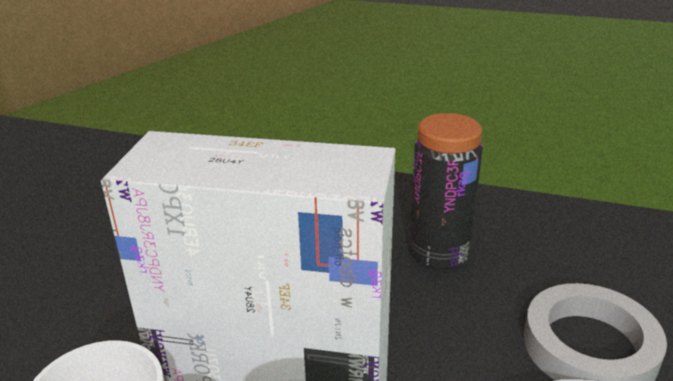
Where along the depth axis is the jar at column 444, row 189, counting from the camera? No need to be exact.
That's 580 mm.

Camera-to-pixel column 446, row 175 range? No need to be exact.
It's 572 mm away.

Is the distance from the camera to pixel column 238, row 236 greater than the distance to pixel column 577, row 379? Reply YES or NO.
NO

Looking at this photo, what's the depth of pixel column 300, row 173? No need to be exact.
That's 373 mm.

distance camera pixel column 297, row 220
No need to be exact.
About 361 mm.

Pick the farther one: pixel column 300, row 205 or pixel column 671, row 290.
It's pixel column 671, row 290.

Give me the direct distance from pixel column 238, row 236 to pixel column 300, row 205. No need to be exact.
roughly 47 mm

